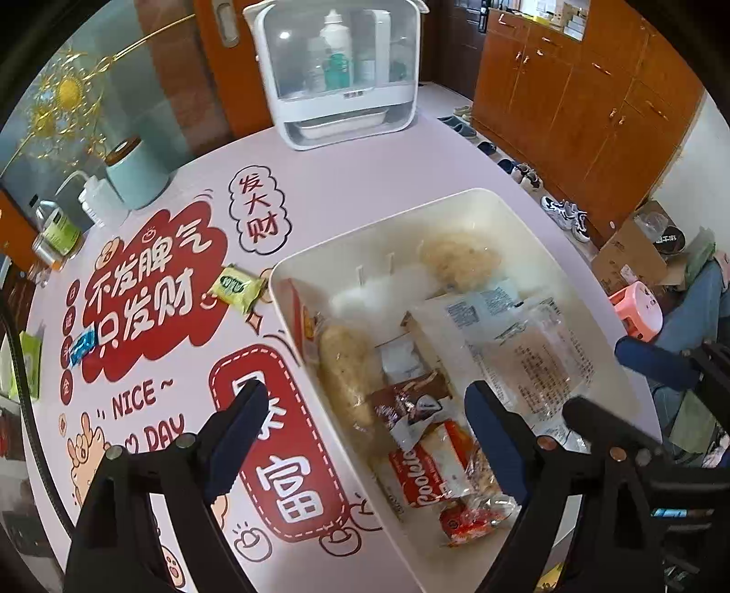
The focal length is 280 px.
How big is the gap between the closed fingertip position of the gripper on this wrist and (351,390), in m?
0.075

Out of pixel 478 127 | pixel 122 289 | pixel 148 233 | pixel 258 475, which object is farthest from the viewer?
pixel 478 127

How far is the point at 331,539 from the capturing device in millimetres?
192

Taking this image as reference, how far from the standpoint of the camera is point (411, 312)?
26.0cm

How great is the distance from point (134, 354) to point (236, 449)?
0.320 meters

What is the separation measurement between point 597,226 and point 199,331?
183.6 centimetres

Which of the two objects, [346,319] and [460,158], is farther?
[460,158]

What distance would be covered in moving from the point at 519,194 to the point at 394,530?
45.9cm

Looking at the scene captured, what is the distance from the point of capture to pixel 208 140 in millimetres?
471

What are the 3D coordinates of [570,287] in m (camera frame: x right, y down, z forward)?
(0.188, -0.020, 0.203)

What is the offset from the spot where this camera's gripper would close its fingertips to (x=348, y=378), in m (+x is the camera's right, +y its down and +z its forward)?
(-0.011, 0.017, 0.073)

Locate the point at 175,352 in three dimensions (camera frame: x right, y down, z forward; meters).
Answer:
(-0.221, 0.051, 0.275)

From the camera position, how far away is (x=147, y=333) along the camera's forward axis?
28.6cm

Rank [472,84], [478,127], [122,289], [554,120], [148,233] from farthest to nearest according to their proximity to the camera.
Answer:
[472,84]
[478,127]
[554,120]
[148,233]
[122,289]

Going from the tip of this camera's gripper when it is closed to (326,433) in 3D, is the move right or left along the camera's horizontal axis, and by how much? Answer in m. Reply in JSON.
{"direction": "left", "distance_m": 0.033}

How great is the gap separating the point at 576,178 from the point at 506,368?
166.7cm

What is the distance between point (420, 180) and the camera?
1.247 ft

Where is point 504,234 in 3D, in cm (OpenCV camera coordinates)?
(14.9, -7.8, 26.1)

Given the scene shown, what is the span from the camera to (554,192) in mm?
1336

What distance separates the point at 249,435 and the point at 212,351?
0.222 m

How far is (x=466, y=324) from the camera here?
23.4cm

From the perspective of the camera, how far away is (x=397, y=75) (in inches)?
13.11

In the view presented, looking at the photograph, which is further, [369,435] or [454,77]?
[454,77]

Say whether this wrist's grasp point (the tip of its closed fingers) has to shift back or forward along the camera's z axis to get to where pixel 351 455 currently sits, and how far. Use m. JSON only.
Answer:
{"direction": "forward", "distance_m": 0.036}

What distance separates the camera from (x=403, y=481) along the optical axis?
196 mm

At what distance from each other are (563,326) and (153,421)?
430 mm

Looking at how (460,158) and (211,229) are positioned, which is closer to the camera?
(211,229)
